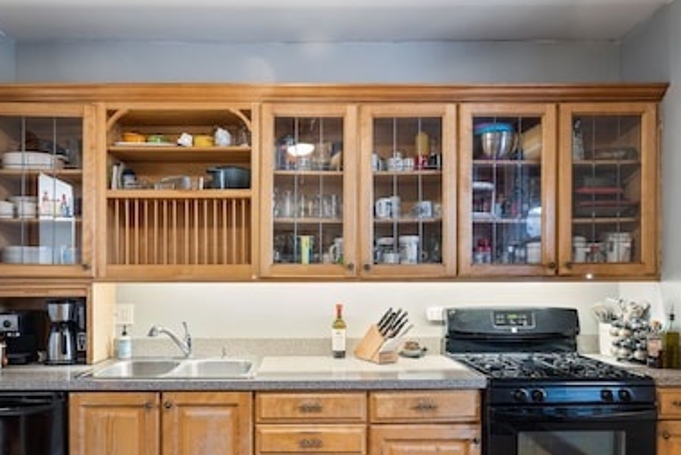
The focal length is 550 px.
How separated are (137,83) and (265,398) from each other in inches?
66.4

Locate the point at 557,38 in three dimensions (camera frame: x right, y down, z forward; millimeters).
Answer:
(1212, -1038, 3280)

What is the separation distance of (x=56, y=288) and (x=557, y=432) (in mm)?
2470

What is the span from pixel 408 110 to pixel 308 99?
0.51 m

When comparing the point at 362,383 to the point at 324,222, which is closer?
the point at 362,383

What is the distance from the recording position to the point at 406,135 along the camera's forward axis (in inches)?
114

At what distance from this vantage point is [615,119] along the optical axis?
9.58 ft

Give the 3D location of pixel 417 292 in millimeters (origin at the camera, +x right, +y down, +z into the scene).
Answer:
(430, 372, 3096)

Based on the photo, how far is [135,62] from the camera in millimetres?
3145

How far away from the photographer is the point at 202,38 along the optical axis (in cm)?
314

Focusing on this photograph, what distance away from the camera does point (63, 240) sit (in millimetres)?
2752

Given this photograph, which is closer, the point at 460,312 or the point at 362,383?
the point at 362,383

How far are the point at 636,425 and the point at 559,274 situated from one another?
0.79 m

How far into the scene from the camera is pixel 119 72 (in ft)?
10.3

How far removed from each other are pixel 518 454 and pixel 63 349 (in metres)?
2.23

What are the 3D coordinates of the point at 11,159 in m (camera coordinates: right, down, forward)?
(-1.64, -0.33, 2.76)

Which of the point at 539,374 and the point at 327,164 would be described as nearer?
the point at 539,374

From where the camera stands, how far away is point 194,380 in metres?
2.36

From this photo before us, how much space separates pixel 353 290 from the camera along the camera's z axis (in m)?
3.08

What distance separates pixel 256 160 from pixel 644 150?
194cm

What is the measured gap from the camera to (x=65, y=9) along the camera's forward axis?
9.25 feet
